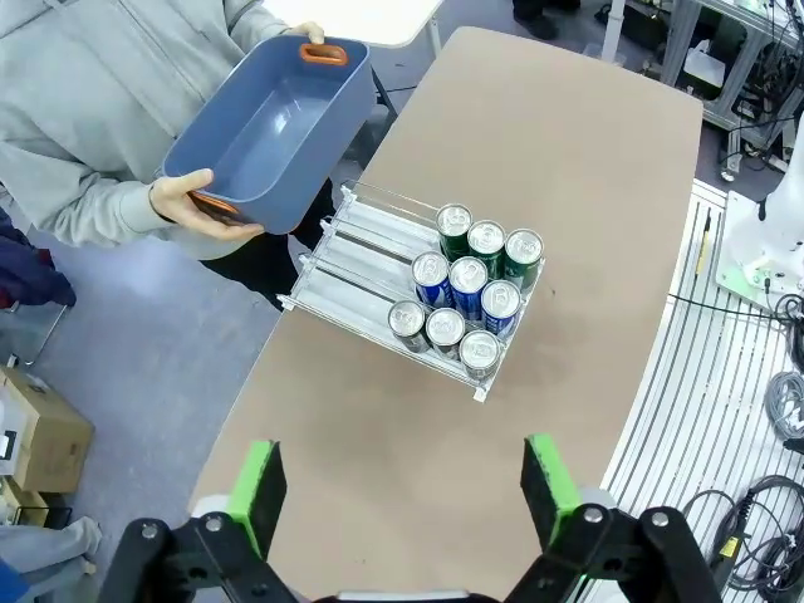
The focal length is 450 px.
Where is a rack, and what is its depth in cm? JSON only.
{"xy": [356, 275], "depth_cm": 76.7}
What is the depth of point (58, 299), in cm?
188.3
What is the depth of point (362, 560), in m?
0.625
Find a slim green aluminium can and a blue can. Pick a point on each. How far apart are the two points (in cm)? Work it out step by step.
Slim green aluminium can: at (523, 245), depth ≈ 58.9 cm
Blue can: at (431, 266), depth ≈ 60.3 cm
Gap in the image plane ≈ 12.6 cm
Depth gap = 60.3 - 58.9 = 1.4 cm
Distance = √(gap in the image plane² + depth gap²) = √(12.6² + 1.4²) = 12.7 cm
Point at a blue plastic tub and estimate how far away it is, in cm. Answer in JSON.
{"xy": [280, 122], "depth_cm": 63.4}
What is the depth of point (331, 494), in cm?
66.6
